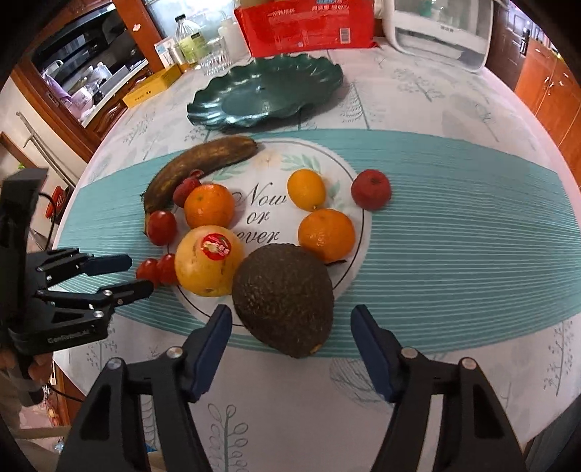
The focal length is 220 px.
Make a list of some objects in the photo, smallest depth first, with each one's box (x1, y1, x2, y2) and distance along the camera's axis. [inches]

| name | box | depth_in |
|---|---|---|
| dark avocado | [232, 244, 334, 358] | 4.4 |
| yellow round fruit | [174, 225, 244, 297] | 5.2 |
| dark red round fruit | [351, 170, 392, 211] | 6.2 |
| yellow round fruit | [287, 169, 326, 211] | 6.6 |
| small red tomato | [158, 253, 178, 285] | 6.7 |
| small red tomato | [147, 210, 177, 246] | 7.3 |
| dark red round fruit | [172, 177, 201, 208] | 7.5 |
| brown banana | [142, 135, 257, 225] | 8.1 |
| green scalloped plate | [187, 54, 343, 130] | 10.7 |
| yellow box | [123, 65, 182, 108] | 15.4 |

